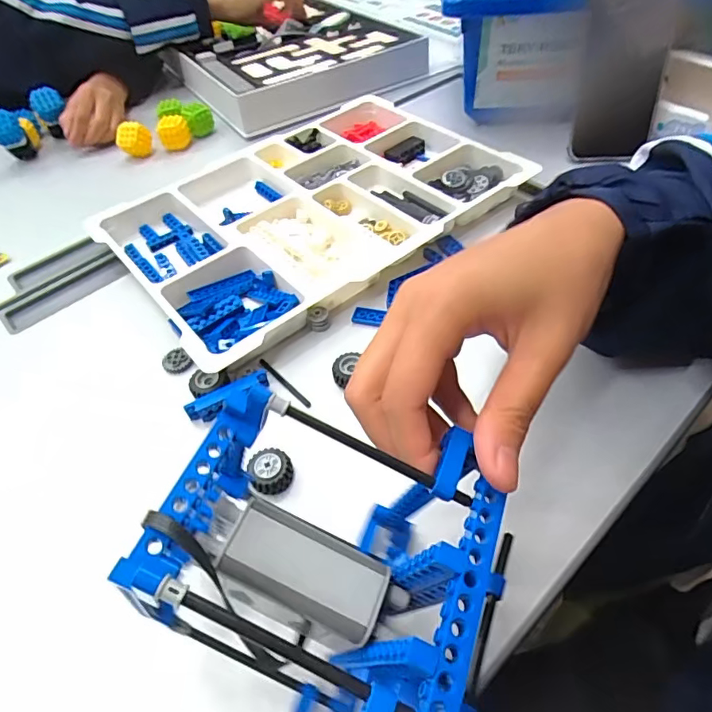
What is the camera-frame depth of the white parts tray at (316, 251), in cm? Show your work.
Opposite edges: (196, 365), (529, 159)
True size across the view ~ 39.3 cm
Apparent size = sqrt((529 - 196)**2 + (365 - 159)**2) = 392 px
Focal length ~ 510 px
Depth = focal length * true size / apparent size = 510 * 39.3 / 392 = 51.1 cm
